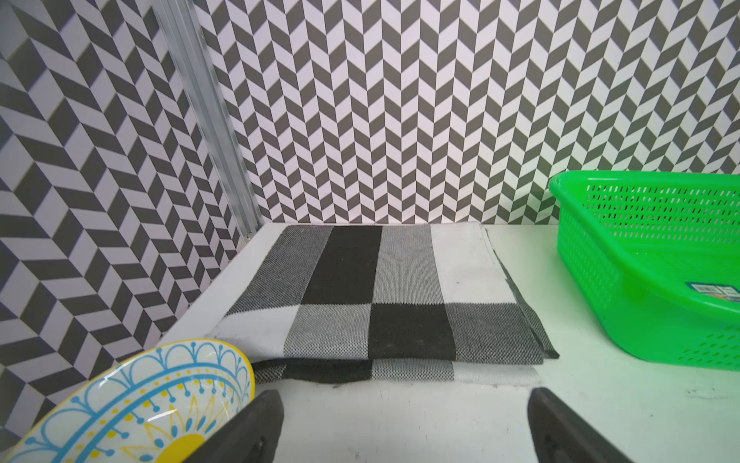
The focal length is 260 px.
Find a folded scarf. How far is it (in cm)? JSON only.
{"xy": [380, 296], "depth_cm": 30.6}
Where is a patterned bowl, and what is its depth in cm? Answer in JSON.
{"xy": [140, 400], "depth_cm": 18.2}
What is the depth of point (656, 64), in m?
0.359
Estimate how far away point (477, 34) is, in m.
0.352
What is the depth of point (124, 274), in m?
0.290
